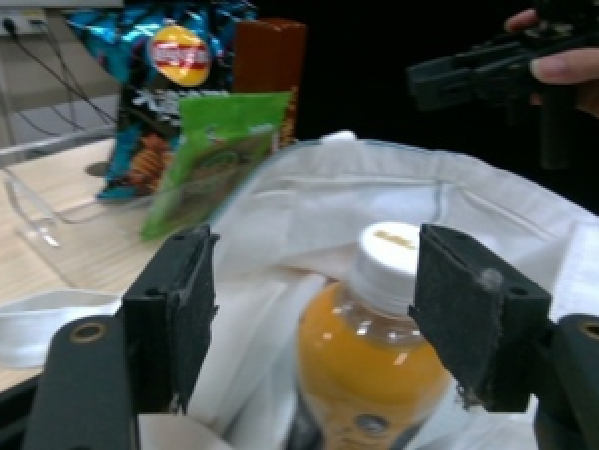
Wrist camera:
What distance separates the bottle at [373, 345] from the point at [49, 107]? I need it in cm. Roughly 185.5 cm in a straight line.
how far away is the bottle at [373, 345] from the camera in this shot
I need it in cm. Somewhere near 13.6 cm.
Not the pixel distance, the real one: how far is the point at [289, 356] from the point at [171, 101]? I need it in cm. The distance is about 24.6 cm.
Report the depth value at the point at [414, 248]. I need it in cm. 13.3 cm.
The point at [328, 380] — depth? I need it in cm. About 14.2 cm.
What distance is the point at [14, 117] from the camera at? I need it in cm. I'd estimate 145.3 cm.
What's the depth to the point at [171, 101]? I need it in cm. I'd say 36.5 cm.
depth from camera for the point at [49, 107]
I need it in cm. About 158.5 cm from the camera.
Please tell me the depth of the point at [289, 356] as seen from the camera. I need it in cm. Somewhere near 28.8 cm.
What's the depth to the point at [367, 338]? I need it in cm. It's 13.7 cm away.
